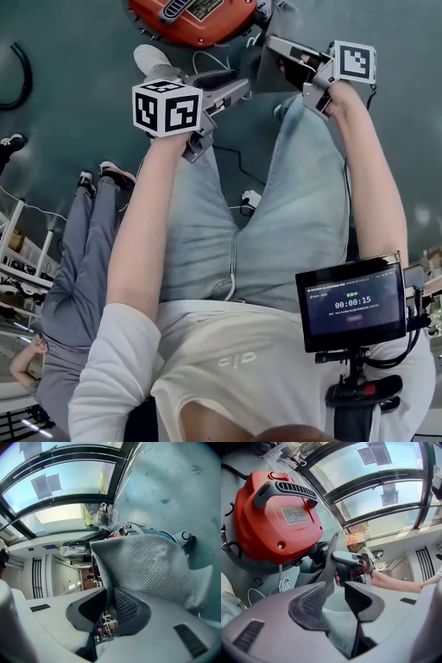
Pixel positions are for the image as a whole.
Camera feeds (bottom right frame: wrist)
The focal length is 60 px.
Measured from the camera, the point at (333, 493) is 103.0 cm away.
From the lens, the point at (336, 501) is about 117.5 cm away.
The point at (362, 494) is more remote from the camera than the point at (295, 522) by 86.1 cm.
